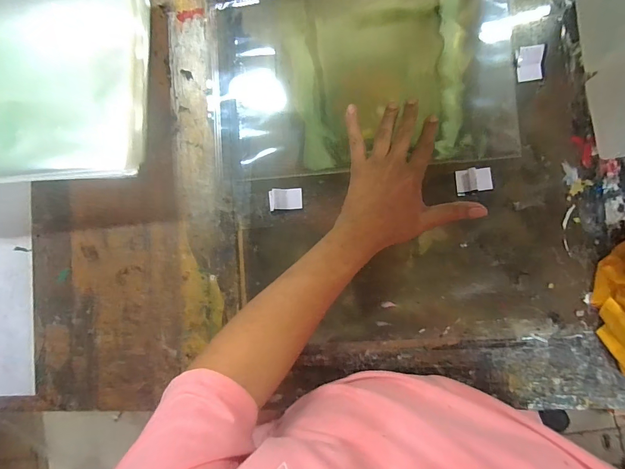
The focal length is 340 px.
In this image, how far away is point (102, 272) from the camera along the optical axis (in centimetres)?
47.8

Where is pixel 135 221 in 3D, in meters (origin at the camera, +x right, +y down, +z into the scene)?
(-0.245, -0.018, 0.476)

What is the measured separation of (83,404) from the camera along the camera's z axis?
1.568ft

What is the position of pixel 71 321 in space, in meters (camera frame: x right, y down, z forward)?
(-0.335, 0.122, 0.480)

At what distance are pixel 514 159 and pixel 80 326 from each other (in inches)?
23.82

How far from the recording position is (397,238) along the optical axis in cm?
39.5

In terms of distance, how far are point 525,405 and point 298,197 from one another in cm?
36.4

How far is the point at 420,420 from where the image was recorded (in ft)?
0.943

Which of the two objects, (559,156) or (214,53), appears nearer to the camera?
(559,156)

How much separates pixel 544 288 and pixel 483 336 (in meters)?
0.088

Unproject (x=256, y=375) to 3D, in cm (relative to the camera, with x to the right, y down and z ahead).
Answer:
(-5.5, 13.8, 33.8)

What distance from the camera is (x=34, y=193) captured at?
49.9cm

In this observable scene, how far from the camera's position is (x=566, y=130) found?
402 millimetres

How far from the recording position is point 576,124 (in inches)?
15.77

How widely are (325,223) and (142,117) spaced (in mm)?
263

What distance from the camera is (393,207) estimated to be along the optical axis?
389 mm

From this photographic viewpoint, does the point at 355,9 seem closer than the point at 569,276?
No

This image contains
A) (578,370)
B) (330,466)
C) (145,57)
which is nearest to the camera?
(330,466)

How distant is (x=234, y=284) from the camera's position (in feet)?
1.481

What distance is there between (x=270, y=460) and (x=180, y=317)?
26.1cm

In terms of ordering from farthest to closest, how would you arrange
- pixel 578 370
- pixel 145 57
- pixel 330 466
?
pixel 145 57 > pixel 578 370 > pixel 330 466

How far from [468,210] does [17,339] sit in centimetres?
62.1

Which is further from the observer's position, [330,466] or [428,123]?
[428,123]
